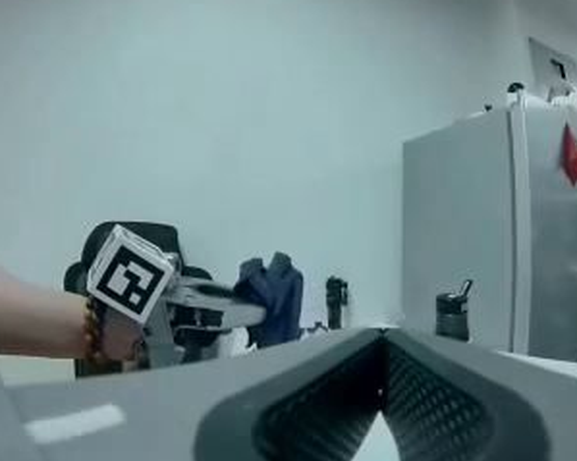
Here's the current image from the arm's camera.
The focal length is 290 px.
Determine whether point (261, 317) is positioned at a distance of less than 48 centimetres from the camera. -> yep
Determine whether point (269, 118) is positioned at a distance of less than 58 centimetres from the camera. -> nope
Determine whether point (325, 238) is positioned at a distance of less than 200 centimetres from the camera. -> yep
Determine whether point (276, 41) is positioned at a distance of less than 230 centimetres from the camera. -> yep
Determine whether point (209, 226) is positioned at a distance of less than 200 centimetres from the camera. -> yep
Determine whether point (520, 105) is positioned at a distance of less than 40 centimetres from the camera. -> nope
